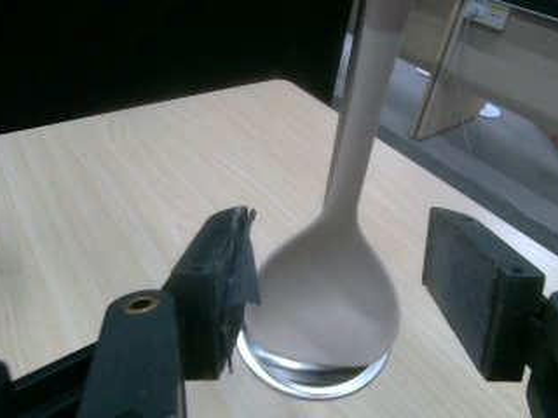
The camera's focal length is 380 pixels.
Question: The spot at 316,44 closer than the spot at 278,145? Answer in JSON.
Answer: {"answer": false}

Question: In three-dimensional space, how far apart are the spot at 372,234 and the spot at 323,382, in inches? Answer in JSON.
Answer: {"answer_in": 7.6}

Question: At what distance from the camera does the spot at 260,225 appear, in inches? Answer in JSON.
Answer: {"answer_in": 17.5}

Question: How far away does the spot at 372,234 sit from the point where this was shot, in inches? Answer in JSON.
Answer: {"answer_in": 17.6}

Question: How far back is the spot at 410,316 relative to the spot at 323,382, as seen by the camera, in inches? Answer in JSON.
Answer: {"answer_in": 2.2}

